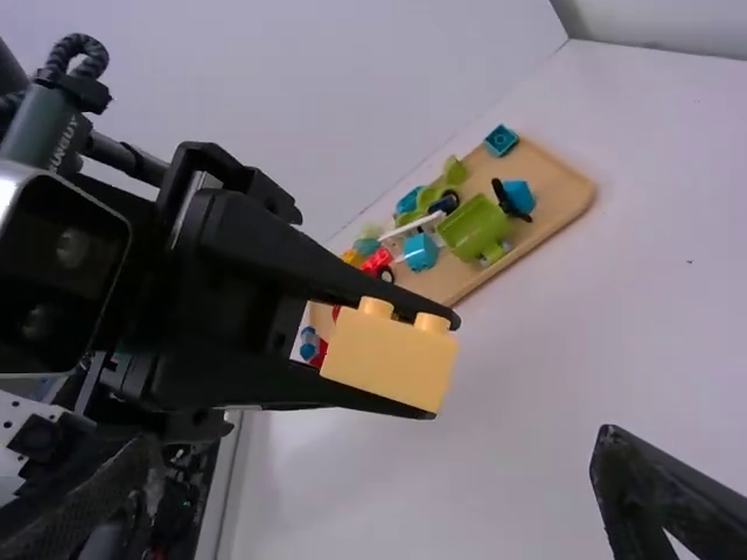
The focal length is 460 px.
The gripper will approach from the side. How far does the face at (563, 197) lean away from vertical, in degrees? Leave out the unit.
88
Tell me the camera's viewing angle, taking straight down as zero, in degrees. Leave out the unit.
63
